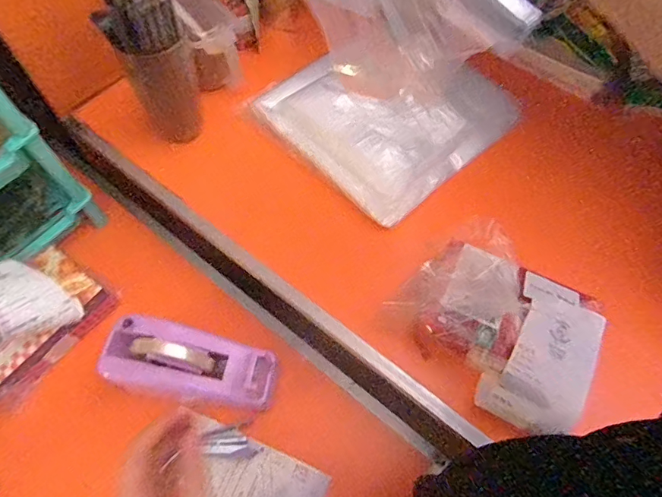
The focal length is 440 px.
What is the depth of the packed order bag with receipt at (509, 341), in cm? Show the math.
Edge pixels: (401, 287), (579, 422)
Physical size ≈ 23.9 cm
Size in pixels = sqrt((579 - 401)^2 + (422 - 287)^2) = 223 px
Distance = focal length * physical size / size in pixels = 440 * 23.9 / 223 = 47.2 cm
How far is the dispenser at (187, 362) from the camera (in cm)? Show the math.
Edge pixels: (105, 343), (276, 383)
Physical size ≈ 20.8 cm
Size in pixels = sqrt((276 - 105)^2 + (383 - 343)^2) = 176 px
Distance = focal length * physical size / size in pixels = 440 * 20.8 / 176 = 52.0 cm
